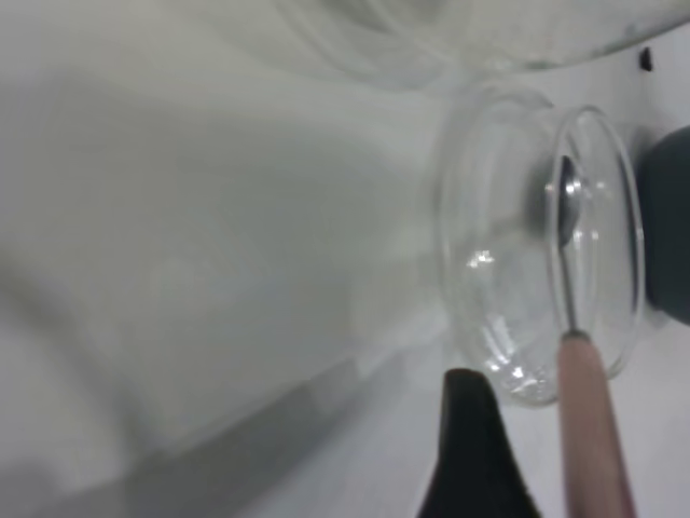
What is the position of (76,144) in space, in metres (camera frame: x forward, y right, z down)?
(0.097, -0.040, -0.018)

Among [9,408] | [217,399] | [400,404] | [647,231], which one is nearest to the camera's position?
[9,408]

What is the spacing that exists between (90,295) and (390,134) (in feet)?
0.281

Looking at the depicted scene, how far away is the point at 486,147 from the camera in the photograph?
0.197 metres

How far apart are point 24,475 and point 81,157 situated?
45mm

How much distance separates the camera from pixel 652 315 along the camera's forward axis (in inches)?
12.32

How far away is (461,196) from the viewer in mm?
185

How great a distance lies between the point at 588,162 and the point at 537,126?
40 millimetres

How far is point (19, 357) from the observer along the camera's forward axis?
9.0 cm

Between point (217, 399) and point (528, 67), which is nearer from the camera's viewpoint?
point (217, 399)

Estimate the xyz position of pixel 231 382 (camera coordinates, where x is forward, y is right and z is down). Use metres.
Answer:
(0.119, -0.022, 0.021)

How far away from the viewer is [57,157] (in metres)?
0.095

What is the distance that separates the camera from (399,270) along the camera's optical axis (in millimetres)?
161

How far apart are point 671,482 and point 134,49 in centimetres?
11.9

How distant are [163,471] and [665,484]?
0.089 meters

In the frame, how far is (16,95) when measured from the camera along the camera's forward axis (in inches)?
3.57

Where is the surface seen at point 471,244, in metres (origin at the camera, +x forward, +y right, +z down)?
(0.189, 0.034, -0.006)

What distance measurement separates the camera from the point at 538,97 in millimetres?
228

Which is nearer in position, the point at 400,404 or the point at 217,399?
the point at 217,399

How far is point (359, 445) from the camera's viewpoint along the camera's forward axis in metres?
0.147

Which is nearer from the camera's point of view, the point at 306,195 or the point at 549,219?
the point at 306,195

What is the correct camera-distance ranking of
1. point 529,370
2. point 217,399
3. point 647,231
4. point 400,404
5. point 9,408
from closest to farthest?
point 9,408, point 217,399, point 400,404, point 529,370, point 647,231

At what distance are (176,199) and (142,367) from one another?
2.8 cm
